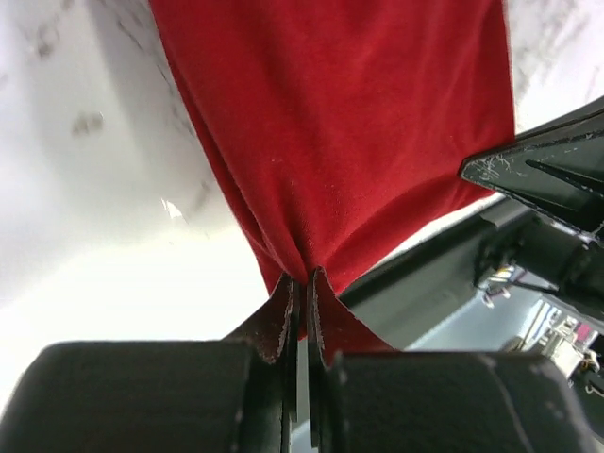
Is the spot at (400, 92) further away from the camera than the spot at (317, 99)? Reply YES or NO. YES
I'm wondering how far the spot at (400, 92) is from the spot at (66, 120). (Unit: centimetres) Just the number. 14.8
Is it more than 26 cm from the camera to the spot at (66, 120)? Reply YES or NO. NO
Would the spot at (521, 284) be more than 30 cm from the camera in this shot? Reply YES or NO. YES
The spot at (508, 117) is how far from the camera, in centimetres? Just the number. 21.8
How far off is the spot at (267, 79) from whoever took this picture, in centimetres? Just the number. 14.5
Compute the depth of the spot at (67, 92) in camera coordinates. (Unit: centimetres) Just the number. 11.6
